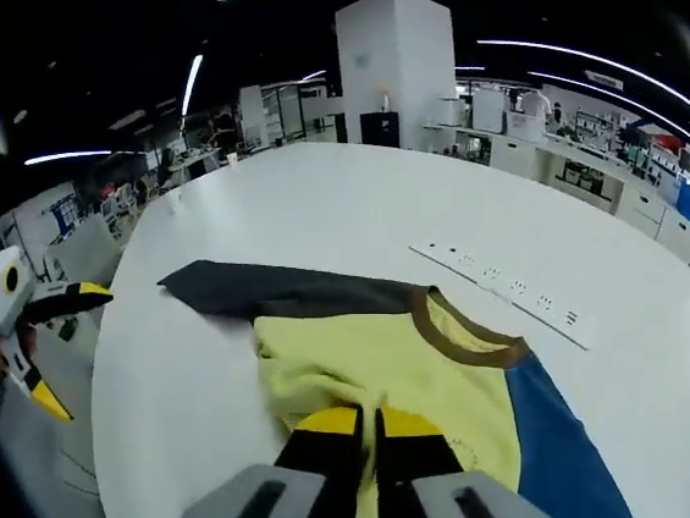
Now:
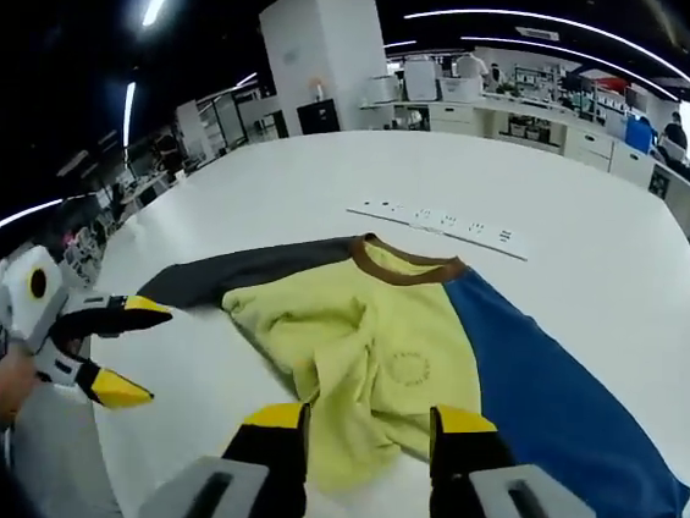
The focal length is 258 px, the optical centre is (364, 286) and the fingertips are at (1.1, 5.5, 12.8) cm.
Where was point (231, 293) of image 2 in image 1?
[265, 319]
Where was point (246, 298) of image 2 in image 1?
[279, 332]
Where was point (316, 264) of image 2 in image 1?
[370, 310]
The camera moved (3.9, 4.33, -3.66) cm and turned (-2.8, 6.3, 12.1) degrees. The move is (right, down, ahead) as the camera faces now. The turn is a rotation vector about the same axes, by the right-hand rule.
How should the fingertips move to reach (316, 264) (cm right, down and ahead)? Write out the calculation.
Match in image 1: (370, 310)
Lens distortion: small
With the camera's turn undone = (370, 310) rotated by (2.8, -6.3, -12.1) degrees = (345, 299)
Parallax in y = 299 - 264 = 35 px
Pixels from centre = 299 - 286 = 13 px
Depth = (focal length · move down - pixels from centre · move ahead) / parallax = (258 · 4.33 - 13 · (-3.66)) / 35 = (1117.14 - (-47.58)) / 35 = 1164.72 / 35 = 33.3 cm
Right of the camera ≈ -6.3 cm
Down from the camera ≈ -3.0 cm
From the fingertips = (right, down, depth) - fingertips = (-6.3, -3.0, 33.3) - (1.1, 5.5, 12.8) = (-7.4, -8.5, 20.5) cm
Between the fingers? no
